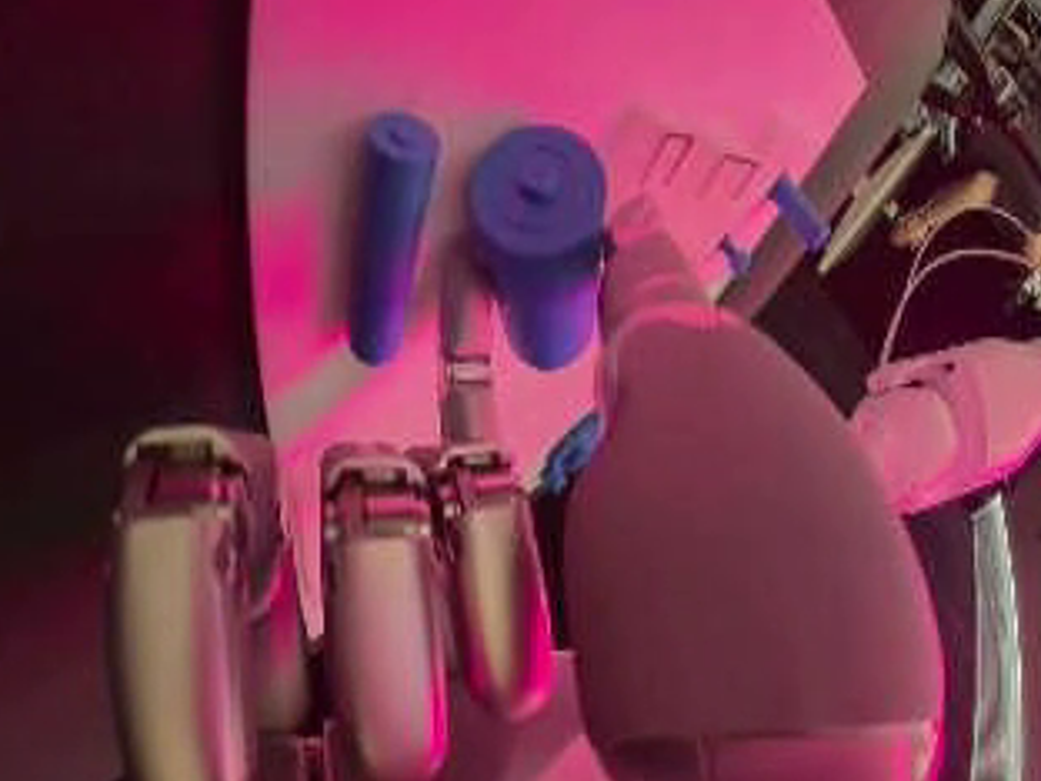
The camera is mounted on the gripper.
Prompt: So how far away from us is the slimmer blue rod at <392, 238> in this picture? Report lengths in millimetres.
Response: 83 millimetres

